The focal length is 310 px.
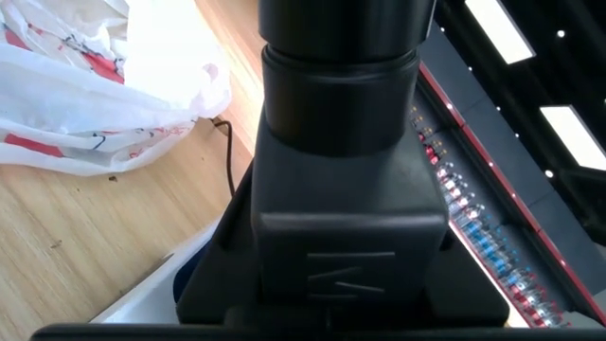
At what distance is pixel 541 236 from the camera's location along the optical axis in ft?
6.408

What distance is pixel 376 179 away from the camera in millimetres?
63

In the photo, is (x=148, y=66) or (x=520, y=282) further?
(x=520, y=282)

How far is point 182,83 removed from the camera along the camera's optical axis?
1.010 ft

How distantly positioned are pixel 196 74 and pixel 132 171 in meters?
0.135

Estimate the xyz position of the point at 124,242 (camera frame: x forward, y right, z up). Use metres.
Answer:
(0.186, -0.107, -0.043)

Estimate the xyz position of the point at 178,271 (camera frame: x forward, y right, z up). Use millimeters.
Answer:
(118, -47, -38)

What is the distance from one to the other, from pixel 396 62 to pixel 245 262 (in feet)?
0.183

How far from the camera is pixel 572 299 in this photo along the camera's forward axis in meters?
2.016

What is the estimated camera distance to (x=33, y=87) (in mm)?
158

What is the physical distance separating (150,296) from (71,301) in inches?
2.69

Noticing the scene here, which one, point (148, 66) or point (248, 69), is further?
point (248, 69)

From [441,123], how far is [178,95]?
209.2 cm

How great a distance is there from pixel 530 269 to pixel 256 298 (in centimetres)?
255.9

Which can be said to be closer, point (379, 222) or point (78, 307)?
point (379, 222)

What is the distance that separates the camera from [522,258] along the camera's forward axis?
203.8cm

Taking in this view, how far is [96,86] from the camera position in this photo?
0.188 meters

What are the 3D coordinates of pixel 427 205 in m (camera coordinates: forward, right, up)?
(0.059, 0.024, -0.006)

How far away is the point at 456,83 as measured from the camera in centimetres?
217.0

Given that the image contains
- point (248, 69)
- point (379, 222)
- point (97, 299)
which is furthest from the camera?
point (248, 69)

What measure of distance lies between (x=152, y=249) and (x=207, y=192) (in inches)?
4.49

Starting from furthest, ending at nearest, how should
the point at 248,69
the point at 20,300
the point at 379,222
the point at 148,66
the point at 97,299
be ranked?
the point at 248,69 > the point at 148,66 > the point at 97,299 > the point at 20,300 > the point at 379,222

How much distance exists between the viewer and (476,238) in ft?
6.658
